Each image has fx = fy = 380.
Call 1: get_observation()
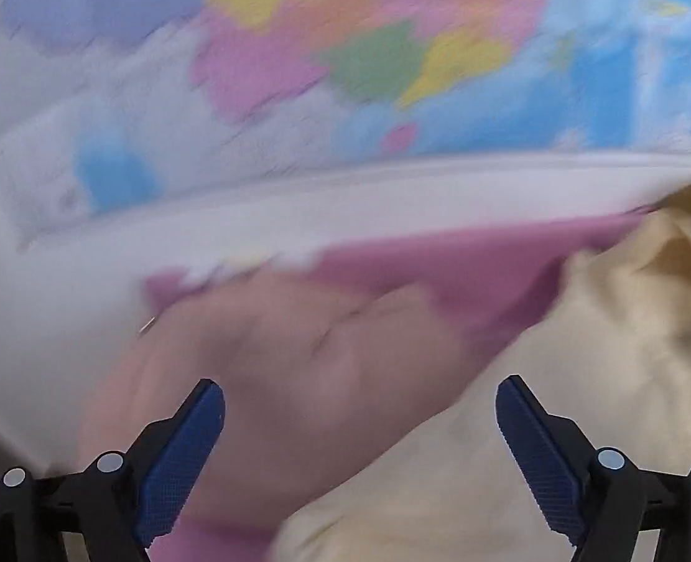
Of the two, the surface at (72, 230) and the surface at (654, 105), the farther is the surface at (72, 230).
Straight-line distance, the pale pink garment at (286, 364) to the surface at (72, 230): 14.0 inches.
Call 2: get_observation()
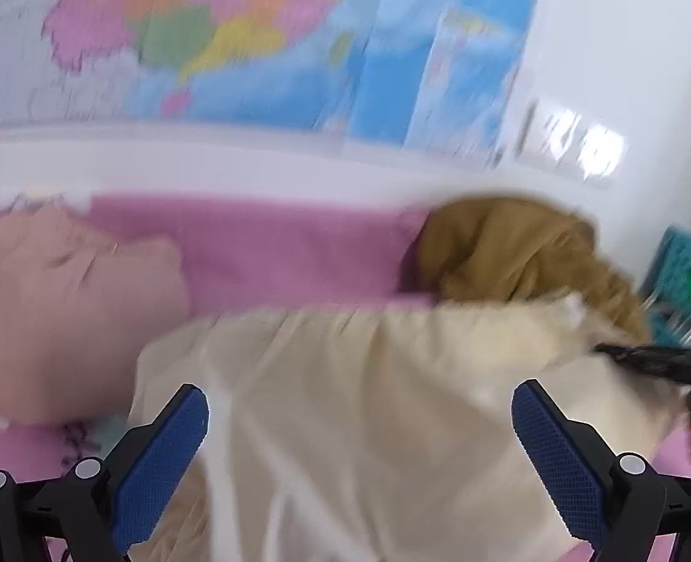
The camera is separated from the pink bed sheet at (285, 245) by 18.5 inches.
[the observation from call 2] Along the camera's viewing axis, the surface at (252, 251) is 18.2 inches out.
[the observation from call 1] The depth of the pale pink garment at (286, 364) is 12.0 inches.
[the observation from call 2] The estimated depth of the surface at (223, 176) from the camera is 16.5 inches.
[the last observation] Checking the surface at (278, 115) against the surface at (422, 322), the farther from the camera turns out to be the surface at (278, 115).
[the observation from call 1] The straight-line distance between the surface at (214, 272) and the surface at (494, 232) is 12.9 inches.
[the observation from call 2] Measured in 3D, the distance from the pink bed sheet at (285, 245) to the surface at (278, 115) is 6.3 inches.
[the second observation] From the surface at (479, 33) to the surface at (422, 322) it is 13.8 inches.
